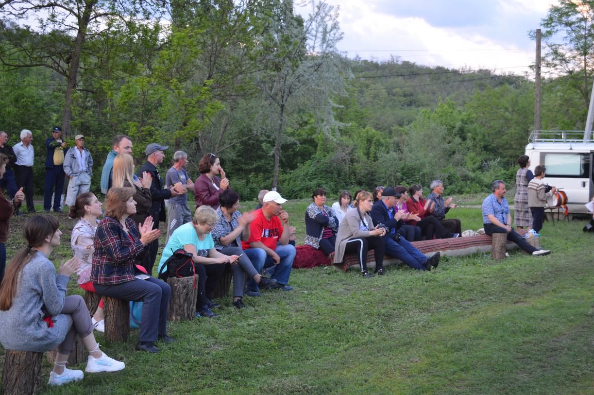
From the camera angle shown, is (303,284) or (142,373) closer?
(142,373)

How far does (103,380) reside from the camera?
15.8 feet

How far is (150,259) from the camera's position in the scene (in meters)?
7.35

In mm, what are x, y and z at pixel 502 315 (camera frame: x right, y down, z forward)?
(2341, 1336, 6809)

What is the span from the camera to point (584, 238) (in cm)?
1325

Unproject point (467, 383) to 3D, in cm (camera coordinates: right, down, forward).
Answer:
(137, 150, 483)

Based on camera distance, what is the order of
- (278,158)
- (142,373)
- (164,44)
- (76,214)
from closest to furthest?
(142,373) < (76,214) < (164,44) < (278,158)

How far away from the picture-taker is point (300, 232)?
46.5ft

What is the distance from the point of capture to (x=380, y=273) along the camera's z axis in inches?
373

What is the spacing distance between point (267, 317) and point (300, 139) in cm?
2715

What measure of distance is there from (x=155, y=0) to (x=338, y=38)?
25.7ft

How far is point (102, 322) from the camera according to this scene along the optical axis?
6.01 metres

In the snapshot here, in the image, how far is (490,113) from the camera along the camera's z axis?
46060 millimetres

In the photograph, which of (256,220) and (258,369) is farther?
(256,220)

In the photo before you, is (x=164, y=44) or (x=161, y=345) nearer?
(x=161, y=345)

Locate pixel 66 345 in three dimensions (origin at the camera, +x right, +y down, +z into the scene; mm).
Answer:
(-1826, 1175, 4755)

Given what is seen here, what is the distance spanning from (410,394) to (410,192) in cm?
770

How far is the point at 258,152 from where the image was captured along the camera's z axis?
3170cm

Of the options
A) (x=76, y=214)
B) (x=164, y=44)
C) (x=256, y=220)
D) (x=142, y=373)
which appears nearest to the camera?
(x=142, y=373)

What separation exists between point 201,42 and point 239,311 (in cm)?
1108

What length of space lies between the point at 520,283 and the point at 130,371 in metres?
5.87

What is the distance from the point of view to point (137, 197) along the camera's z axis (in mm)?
7084

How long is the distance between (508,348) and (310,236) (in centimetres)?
490
